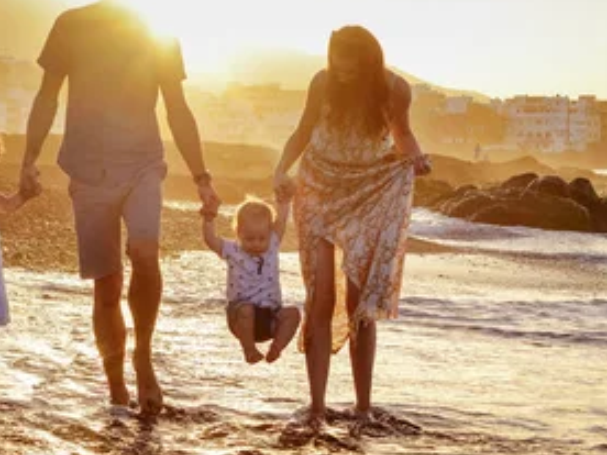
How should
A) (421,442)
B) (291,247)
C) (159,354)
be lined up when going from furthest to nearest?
(291,247) > (159,354) > (421,442)

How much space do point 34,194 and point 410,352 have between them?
3.06 metres

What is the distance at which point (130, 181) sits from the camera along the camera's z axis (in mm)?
4945

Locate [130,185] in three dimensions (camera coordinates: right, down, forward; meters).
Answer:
(-0.76, -0.19, 4.96)

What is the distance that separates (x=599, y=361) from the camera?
7105 millimetres

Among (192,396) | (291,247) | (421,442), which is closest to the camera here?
(421,442)

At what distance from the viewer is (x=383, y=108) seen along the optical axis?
196 inches

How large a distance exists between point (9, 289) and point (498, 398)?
503 centimetres

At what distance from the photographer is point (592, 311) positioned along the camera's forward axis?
10.0 metres

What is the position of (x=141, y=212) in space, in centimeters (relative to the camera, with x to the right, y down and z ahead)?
(-70, -7, 492)

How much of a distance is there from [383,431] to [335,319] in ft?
2.27

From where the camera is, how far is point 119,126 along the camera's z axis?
4926mm

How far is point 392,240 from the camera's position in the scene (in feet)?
16.5

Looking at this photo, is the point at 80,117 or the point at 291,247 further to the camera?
the point at 291,247

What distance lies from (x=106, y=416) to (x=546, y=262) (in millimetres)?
12350

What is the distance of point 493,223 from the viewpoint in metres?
25.8

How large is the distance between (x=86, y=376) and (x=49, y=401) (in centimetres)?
70

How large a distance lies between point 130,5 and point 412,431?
7.54 ft

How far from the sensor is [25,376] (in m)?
5.60

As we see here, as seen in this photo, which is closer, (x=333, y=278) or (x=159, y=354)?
(x=333, y=278)

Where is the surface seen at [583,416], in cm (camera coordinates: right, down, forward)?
(137, 93, 530)

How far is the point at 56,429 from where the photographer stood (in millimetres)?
4486

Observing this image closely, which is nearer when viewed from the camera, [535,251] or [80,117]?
[80,117]
